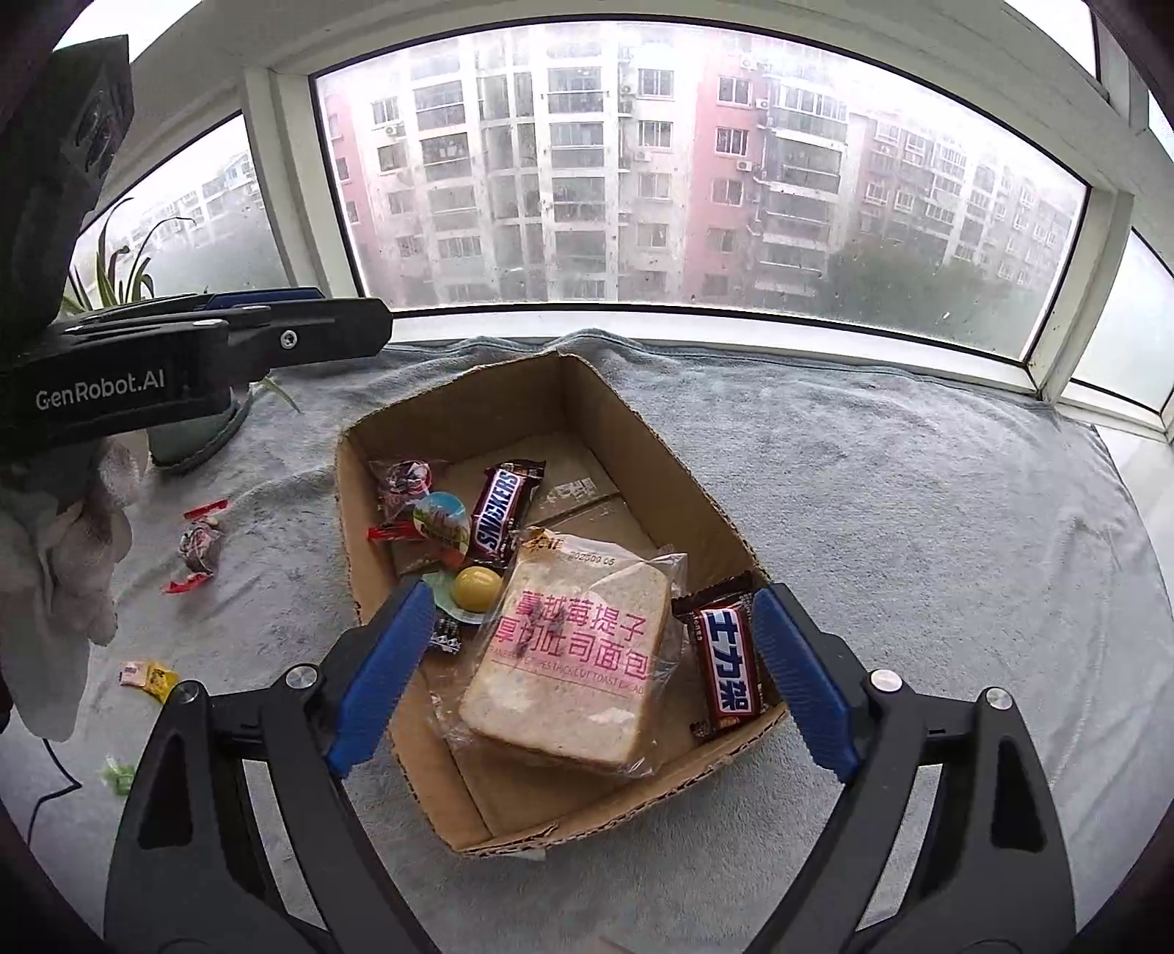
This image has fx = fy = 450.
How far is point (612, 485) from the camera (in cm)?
29.4
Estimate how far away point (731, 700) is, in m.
0.174
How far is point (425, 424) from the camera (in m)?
0.285
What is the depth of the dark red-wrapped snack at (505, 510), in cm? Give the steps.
Real span ≈ 2.8 cm
Endpoints: (477, 501), (523, 516)
Apparent span = √((523 − 477)² + (516 − 501)²) = 48 px
Distance from the camera = focal length × real span ÷ apparent span = 450 × 2.8 ÷ 48 = 26.2 cm
